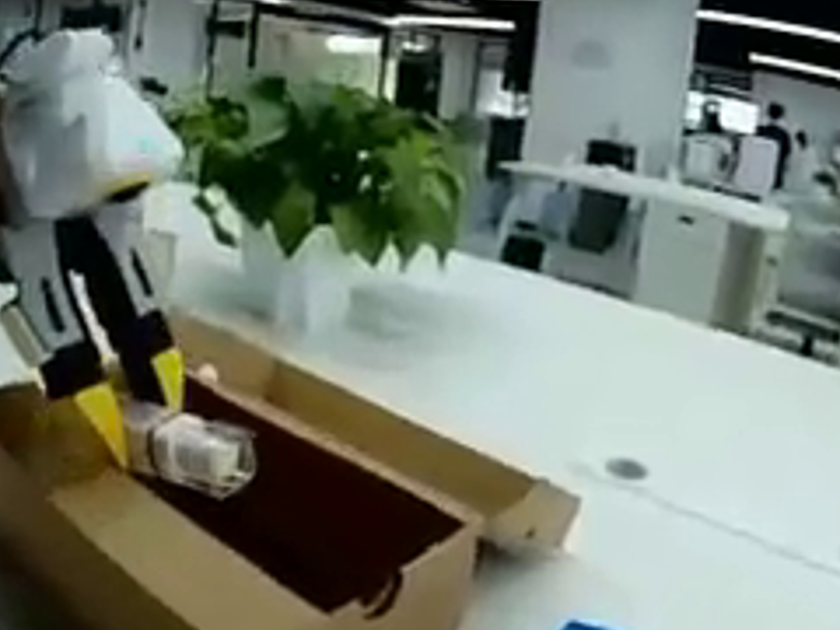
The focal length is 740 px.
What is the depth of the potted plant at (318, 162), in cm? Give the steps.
True span ≈ 24.2 cm
Opposite edges: (267, 77), (376, 260)
Span in pixels = √((376 − 267)² + (260 − 77)²) = 213 px
Depth = focal length × true span ÷ span in pixels = 740 × 24.2 ÷ 213 = 84.1 cm
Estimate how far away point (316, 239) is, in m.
0.86
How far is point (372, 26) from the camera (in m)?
5.45
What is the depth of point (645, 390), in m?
0.81
